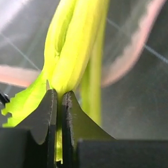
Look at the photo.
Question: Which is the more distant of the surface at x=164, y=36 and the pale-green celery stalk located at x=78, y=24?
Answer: The surface at x=164, y=36.

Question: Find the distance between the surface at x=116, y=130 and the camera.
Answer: 26.8 centimeters.

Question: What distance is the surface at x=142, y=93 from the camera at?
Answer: 25.2 centimeters.

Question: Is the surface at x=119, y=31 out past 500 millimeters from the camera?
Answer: No.

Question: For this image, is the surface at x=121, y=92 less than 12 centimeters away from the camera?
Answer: No.

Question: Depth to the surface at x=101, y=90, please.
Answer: 27.3 centimeters.

